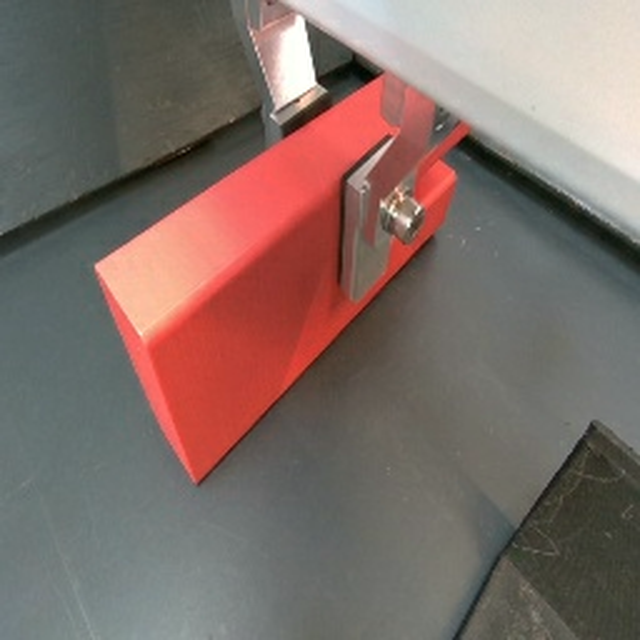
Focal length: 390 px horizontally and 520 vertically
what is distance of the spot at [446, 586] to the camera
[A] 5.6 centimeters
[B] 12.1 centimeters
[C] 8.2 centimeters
[B] 12.1 centimeters
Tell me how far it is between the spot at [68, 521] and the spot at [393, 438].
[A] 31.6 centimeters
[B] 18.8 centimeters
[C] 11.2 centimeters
[C] 11.2 centimeters
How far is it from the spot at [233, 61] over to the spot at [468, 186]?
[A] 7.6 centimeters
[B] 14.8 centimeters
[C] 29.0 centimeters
[B] 14.8 centimeters
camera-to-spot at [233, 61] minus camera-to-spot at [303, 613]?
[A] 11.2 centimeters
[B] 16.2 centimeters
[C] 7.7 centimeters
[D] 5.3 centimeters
[A] 11.2 centimeters
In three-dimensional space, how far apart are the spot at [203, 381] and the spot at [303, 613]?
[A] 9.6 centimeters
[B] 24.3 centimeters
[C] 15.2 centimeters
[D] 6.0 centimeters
[D] 6.0 centimeters
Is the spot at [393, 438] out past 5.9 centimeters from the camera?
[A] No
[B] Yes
[B] Yes
